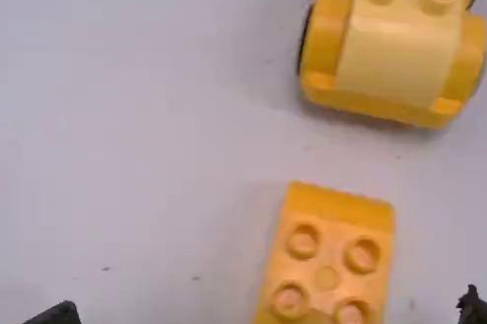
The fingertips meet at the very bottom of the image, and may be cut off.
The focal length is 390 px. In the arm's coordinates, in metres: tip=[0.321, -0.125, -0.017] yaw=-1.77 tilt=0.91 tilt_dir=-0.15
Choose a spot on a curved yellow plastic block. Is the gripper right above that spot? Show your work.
Curved yellow plastic block: at (326, 312)
Going straight down, the gripper lands at: (270, 321)
Offset right in the image ≈ 0.014 m
Offset up in the image ≈ 0.002 m
Image right, in the arm's axes = (cos(yaw), sin(yaw)) = (cos(-1.77), sin(-1.77)) = (-0.198, -0.980)
Image up, in the arm's axes = (-sin(yaw), cos(yaw)) = (0.980, -0.198)
Move = offset right * image right + offset up * image up = 0.014 * (-0.198, -0.980) + 0.002 * (0.980, -0.198) = (-0.001, -0.014) m
Target = tip + move = (0.321, -0.125) + (-0.001, -0.014) = (0.320, -0.139) m
Length of the move = sqrt((-0.001)^2 + (-0.014)^2) = 0.014 m
Lined up (within 0.02 m)? 0.014 < 0.02, so yes
